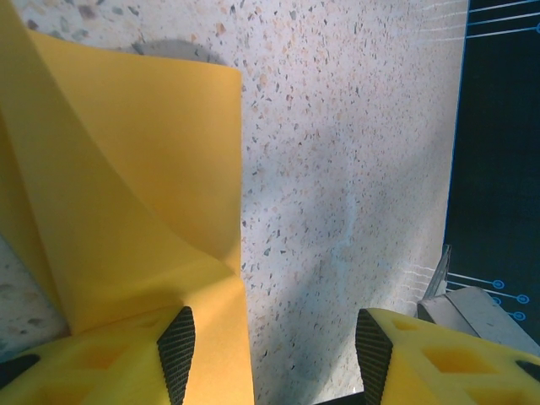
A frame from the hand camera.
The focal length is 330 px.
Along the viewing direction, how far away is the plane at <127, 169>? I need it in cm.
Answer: ~8.0 centimeters
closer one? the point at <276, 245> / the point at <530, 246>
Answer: The point at <276, 245>
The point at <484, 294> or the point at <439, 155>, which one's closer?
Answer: The point at <484, 294>
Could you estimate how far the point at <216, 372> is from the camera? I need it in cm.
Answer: ~11.5 centimeters
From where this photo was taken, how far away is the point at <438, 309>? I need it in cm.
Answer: ~11.5 centimeters
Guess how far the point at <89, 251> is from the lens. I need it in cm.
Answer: ~7.4 centimeters
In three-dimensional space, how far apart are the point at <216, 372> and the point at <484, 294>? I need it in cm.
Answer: ~9.9 centimeters
